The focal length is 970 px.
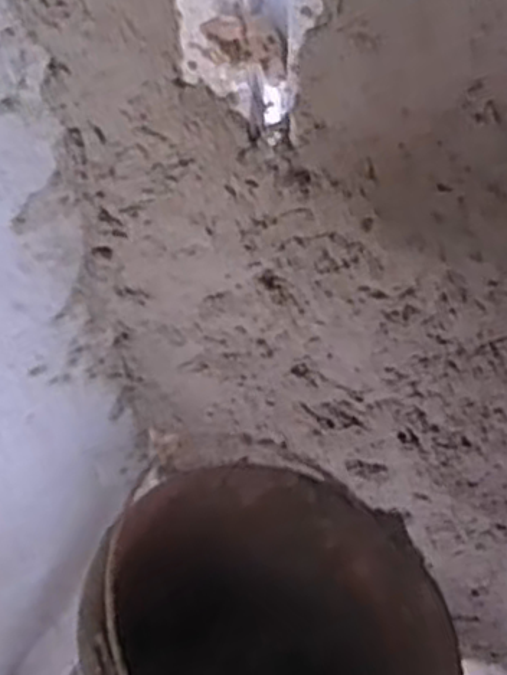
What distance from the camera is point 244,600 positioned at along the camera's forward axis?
711mm

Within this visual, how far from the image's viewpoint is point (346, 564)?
2.308 ft

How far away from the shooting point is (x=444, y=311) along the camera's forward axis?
82.6 cm

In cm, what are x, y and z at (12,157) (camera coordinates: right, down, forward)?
(-22.7, -16.9, 92.6)

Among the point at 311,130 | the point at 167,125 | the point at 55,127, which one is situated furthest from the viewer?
the point at 55,127

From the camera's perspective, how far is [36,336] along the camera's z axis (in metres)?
1.116

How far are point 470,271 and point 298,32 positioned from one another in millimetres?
226

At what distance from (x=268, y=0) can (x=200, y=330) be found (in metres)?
0.485

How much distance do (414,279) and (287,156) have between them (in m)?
0.149

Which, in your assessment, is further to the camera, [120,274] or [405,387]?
[120,274]

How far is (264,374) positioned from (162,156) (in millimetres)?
314

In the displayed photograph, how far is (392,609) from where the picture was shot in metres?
0.681

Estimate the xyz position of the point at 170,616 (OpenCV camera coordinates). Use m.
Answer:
(-0.061, 0.205, 0.705)

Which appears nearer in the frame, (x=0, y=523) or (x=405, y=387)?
(x=405, y=387)

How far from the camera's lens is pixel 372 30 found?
645 mm

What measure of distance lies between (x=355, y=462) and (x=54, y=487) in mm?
445

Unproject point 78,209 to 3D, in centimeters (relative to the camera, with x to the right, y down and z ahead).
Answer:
(-18.8, -13.7, 105.5)

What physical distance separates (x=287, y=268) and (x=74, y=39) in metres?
0.270

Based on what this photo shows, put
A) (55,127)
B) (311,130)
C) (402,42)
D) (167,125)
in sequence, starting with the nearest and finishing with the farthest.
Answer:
(402,42) < (311,130) < (167,125) < (55,127)

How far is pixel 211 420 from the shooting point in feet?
4.298

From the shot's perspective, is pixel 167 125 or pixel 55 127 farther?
pixel 55 127

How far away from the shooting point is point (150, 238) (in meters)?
1.052

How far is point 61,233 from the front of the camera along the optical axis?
1.059 meters
